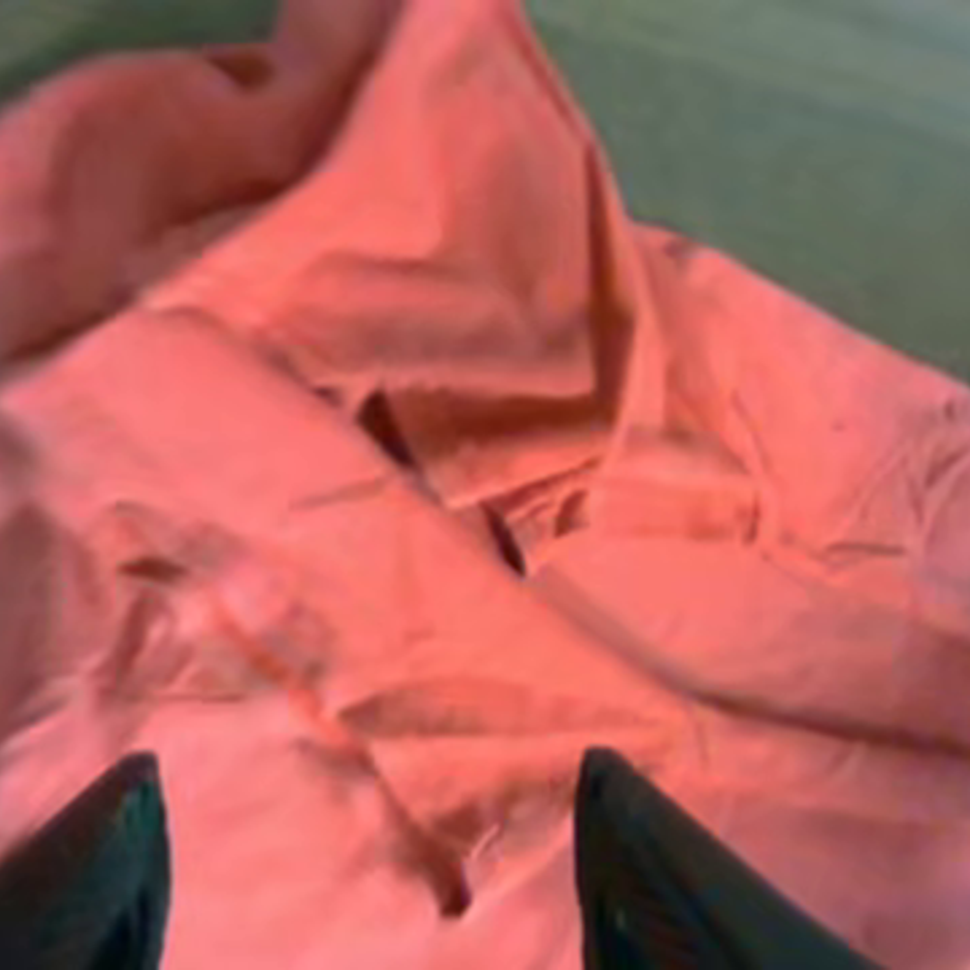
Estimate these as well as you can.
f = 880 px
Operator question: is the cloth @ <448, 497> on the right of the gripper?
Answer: yes
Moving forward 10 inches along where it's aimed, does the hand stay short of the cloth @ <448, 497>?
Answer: no
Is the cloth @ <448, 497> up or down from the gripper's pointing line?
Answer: down
